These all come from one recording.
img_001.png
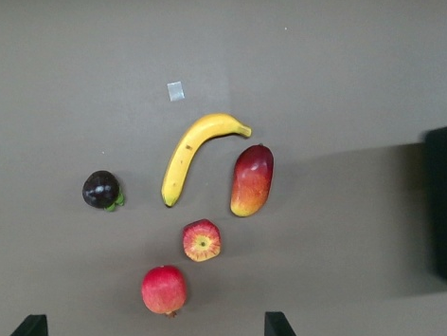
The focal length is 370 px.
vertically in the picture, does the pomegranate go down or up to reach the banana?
up
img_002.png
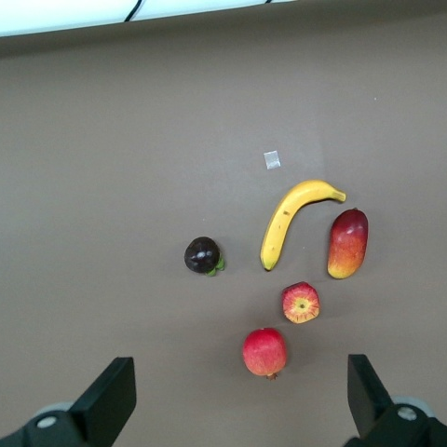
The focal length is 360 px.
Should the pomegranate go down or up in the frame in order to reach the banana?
up
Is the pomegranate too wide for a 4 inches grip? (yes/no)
no
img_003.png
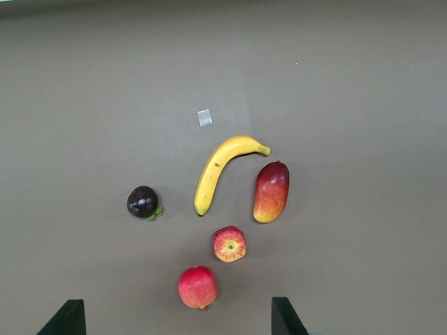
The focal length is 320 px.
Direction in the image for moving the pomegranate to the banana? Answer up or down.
up
